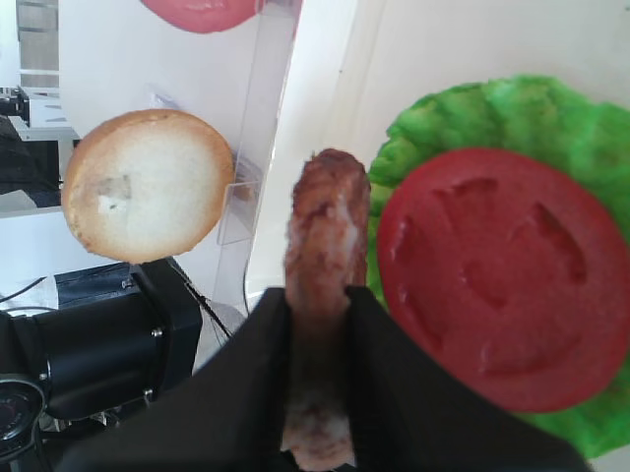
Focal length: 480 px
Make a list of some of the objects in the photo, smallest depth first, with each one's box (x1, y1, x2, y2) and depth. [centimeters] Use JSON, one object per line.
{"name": "green lettuce leaf", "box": [367, 75, 630, 459], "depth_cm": 13.7}
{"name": "red tomato slice", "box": [378, 148, 630, 412], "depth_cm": 14.3}
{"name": "white cutting board", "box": [246, 0, 630, 304], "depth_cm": 22.0}
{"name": "clear plastic tray", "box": [212, 0, 301, 312], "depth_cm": 26.2}
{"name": "white cutting board", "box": [59, 0, 260, 148], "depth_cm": 45.9}

